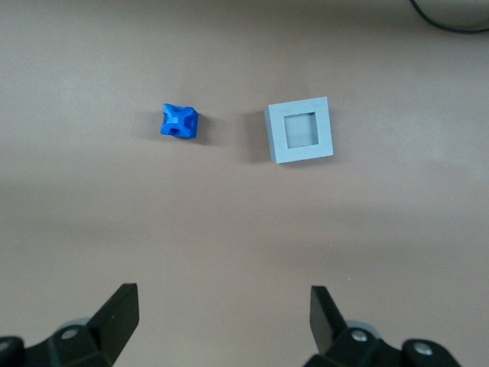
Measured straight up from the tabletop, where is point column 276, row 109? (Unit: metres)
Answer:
0.078 m
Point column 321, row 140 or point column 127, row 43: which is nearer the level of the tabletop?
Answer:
Point column 127, row 43
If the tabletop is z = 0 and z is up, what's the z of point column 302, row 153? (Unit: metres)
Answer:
0.080 m
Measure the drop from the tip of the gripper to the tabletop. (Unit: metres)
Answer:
0.384 m
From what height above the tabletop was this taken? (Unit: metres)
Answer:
0.531 m
